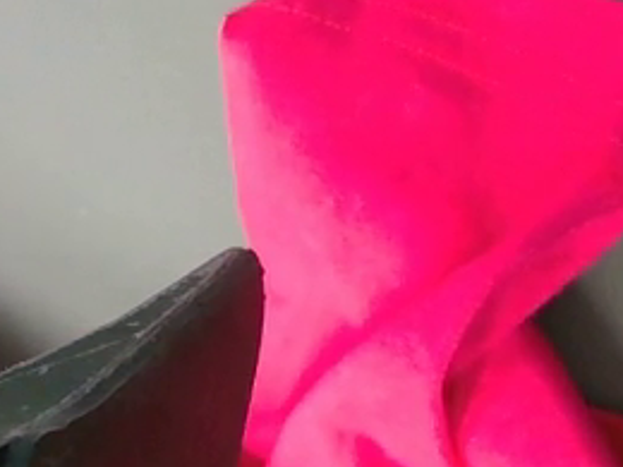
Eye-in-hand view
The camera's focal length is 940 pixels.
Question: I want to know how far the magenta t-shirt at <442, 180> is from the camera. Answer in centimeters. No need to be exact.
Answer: 17 centimeters.

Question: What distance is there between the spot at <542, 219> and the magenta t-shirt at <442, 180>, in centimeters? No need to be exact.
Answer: 2 centimeters.

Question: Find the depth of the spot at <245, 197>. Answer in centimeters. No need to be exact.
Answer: 20 centimeters.

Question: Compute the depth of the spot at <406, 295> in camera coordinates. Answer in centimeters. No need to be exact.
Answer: 18 centimeters.

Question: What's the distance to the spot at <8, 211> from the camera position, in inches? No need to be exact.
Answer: 11 inches.

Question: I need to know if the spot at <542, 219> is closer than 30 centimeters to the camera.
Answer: Yep.

